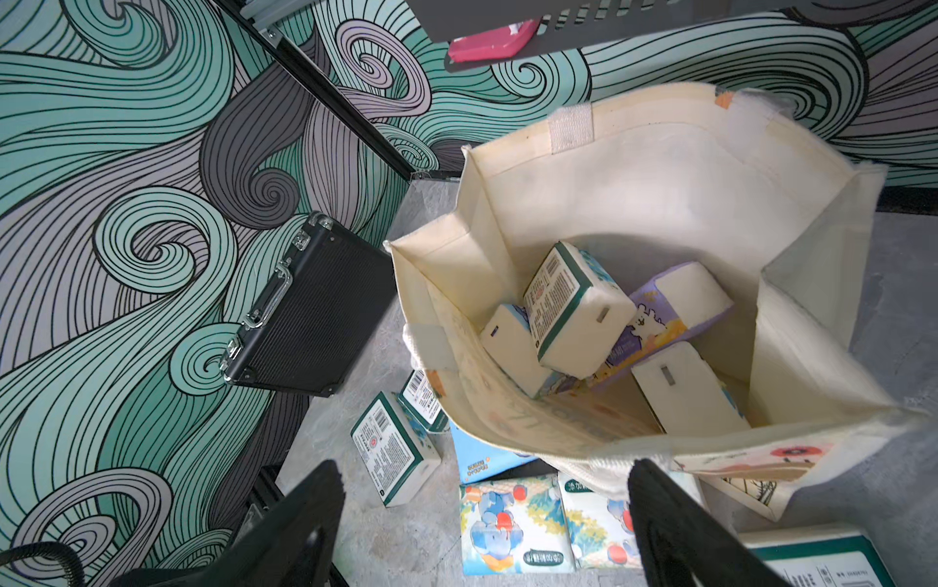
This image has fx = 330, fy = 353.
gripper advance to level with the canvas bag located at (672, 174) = 25 cm
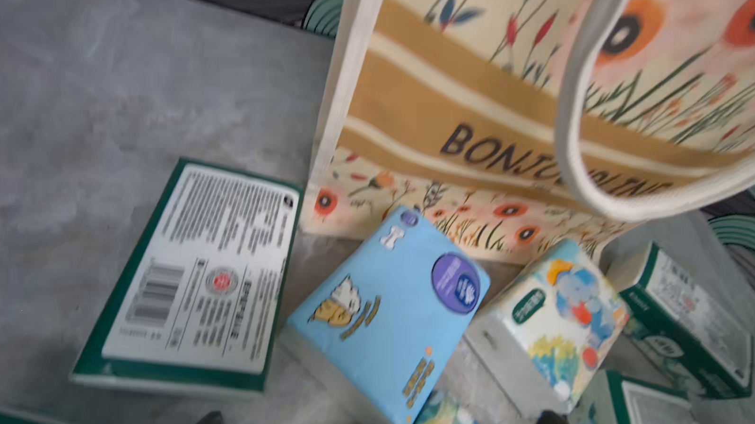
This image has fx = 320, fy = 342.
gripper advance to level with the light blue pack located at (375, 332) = 10 cm
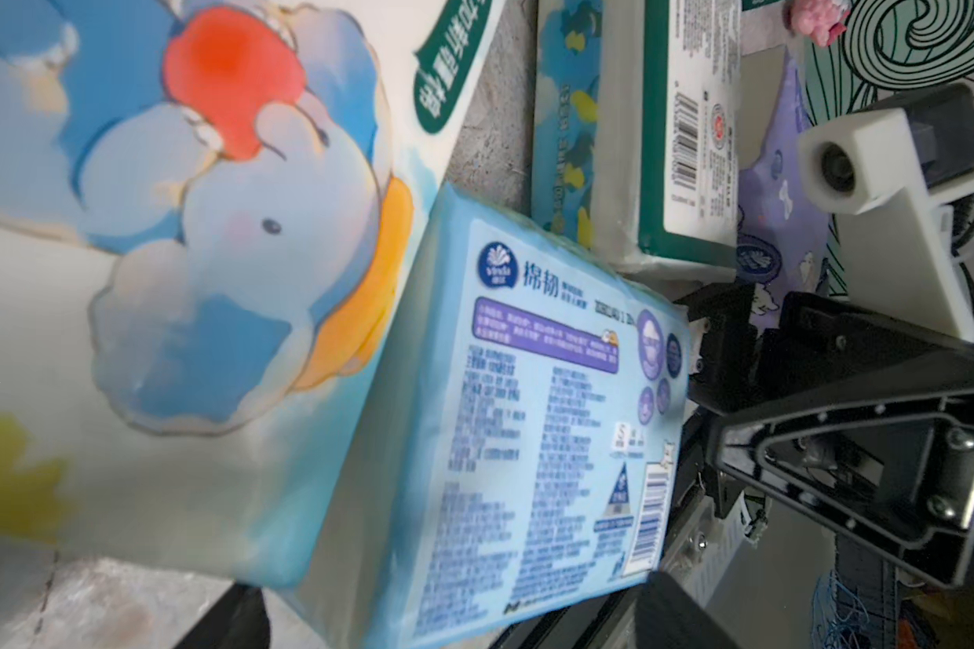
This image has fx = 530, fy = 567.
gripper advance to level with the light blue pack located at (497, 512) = 3 cm
